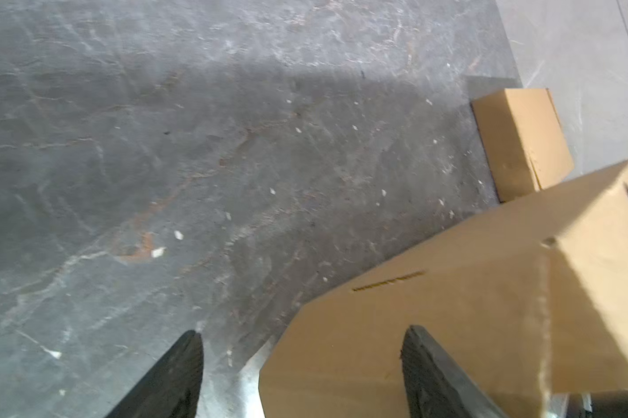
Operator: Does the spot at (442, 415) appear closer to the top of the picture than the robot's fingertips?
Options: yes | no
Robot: no
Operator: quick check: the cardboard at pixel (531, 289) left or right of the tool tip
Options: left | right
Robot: right
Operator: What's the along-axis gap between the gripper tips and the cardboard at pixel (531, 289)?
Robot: 1.4 cm
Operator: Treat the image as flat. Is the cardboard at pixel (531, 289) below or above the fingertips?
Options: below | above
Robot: above
